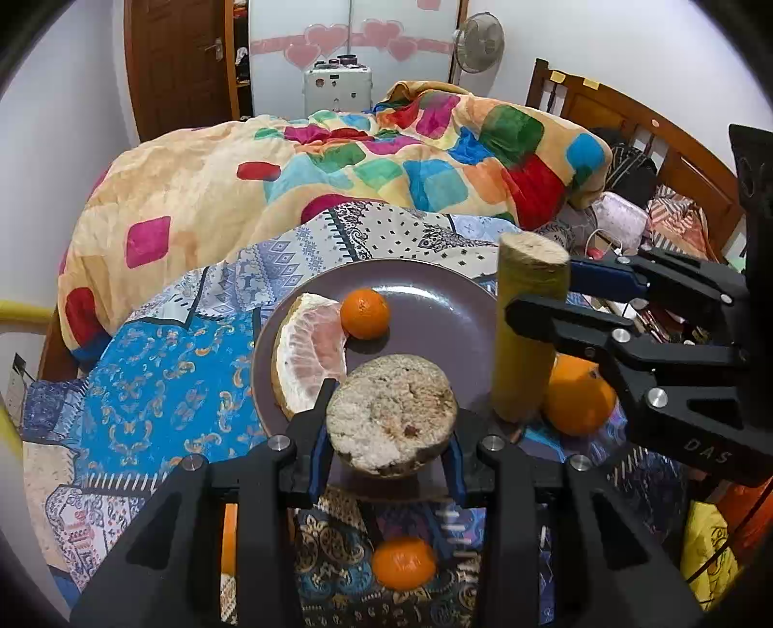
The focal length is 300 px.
> In the camera view, does sliding the large orange located at [577, 398] away from the peeled pomelo wedge mean moving it right or left?
right
> Measured horizontally, which is nearer the right border of the photo: the large orange located at [577, 398] or the small tangerine located at [365, 313]?
the large orange
